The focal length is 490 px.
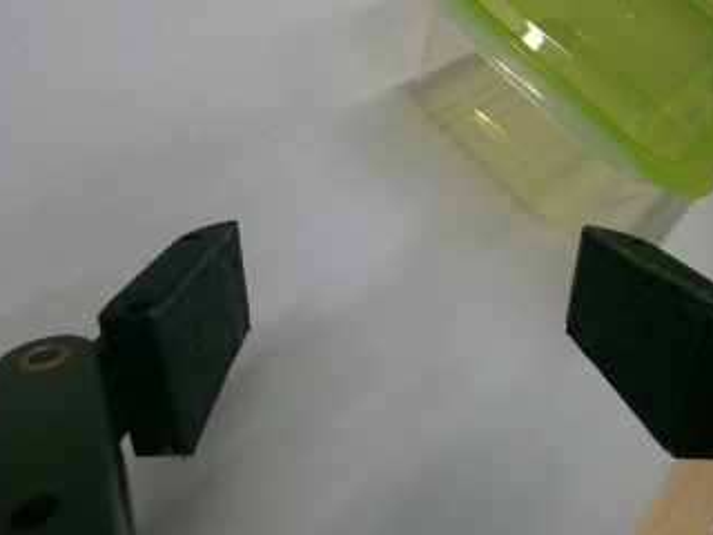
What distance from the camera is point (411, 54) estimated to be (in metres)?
0.207

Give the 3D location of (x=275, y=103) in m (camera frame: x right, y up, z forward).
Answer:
(-0.028, 0.057, 0.170)

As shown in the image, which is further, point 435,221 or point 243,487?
point 435,221

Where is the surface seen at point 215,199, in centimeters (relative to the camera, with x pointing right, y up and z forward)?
(-4.1, 2.0, 14.4)

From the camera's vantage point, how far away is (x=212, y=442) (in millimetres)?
113

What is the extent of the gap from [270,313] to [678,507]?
5.83 inches

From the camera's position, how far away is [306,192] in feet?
0.509

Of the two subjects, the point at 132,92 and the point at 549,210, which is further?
the point at 549,210

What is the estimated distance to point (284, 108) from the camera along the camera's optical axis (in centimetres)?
17.0

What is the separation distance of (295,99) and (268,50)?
2.5cm

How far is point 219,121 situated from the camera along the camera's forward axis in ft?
0.521

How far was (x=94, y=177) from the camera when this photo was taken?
13.7cm

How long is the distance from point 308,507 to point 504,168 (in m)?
0.138

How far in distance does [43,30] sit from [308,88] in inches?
3.35

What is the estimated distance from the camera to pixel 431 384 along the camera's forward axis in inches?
5.30

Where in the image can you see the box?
(618,76)

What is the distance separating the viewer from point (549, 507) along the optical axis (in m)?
0.127

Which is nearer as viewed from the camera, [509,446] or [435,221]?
[509,446]
